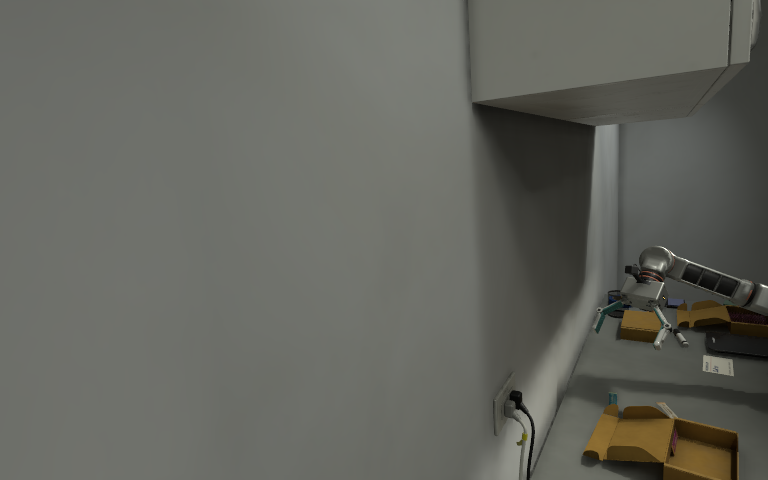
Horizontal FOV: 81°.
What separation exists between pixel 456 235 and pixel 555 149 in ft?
2.295

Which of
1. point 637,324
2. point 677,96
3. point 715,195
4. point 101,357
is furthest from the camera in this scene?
point 715,195

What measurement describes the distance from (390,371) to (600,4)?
1.695 feet

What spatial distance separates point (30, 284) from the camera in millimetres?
212

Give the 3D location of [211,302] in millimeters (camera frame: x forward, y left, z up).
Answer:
(297, 113, -41)

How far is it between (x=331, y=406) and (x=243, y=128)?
0.823 feet

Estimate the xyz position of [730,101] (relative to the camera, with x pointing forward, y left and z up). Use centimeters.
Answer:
(247.3, -188.8, 75.5)

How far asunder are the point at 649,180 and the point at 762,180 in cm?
53.1

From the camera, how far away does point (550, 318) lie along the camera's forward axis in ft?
3.950

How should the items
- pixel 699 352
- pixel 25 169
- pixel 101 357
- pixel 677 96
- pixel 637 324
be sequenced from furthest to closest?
pixel 637 324 → pixel 699 352 → pixel 677 96 → pixel 101 357 → pixel 25 169

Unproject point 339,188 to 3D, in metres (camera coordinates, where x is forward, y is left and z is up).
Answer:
(0.411, 0.040, 0.047)

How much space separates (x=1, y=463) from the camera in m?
0.204

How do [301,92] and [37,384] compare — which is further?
[301,92]

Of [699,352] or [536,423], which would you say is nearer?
[536,423]

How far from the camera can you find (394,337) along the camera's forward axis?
502 mm

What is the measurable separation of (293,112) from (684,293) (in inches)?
121.36

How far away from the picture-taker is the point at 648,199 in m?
2.760

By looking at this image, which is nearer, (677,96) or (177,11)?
(177,11)

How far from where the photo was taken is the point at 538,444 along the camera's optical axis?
1.122m

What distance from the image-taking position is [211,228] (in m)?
0.296

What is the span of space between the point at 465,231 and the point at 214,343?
44.8cm

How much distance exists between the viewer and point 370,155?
0.452 metres

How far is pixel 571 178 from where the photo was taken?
4.650ft
